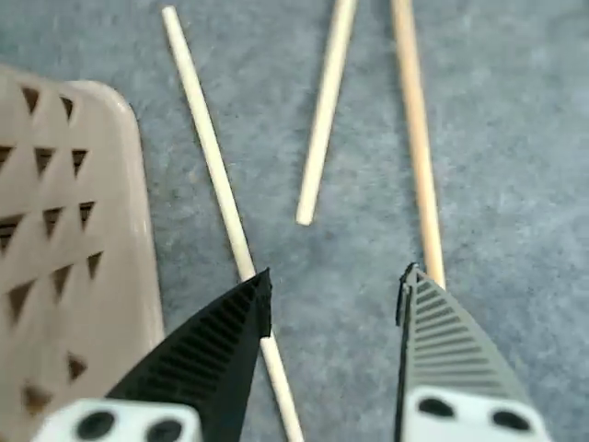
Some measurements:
The pale round wooden chopstick @ column 212, row 157 sits 6.1 inches from the camera.
The vector from the grey carpeted table @ column 514, row 139 to the pale round wooden chopstick @ column 212, row 157 has a length of 4.3 inches.
The distance between the lens and the grey carpeted table @ column 514, row 139 is 5.8 inches.
The spot at pixel column 454, row 142 sits 5.8 inches from the camera.
The z-distance from the camera to the spot at pixel column 577, row 89 is 5.6 inches.
The distance between the camera and the spot at pixel column 184, row 182 comes out to 6.4 inches.
The spot at pixel column 154, row 171 lies at roughly 6.4 inches from the camera.
